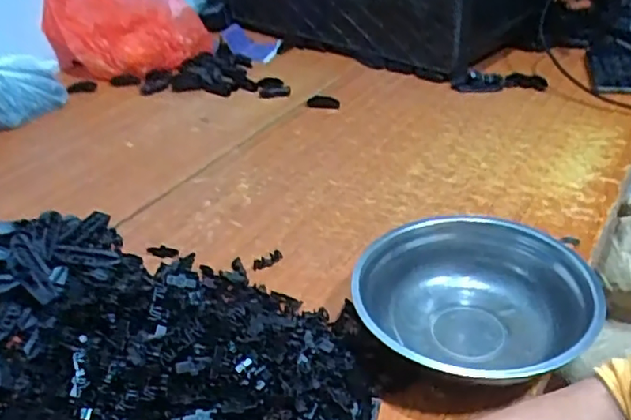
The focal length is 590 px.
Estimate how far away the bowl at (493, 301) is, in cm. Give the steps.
Edge pixels: (350, 296), (605, 296)
Real span ≈ 22.5 cm
Apparent span = 605 - 350 = 255 px
Distance from the camera = focal length × real span / apparent span = 590 × 22.5 / 255 = 52.1 cm
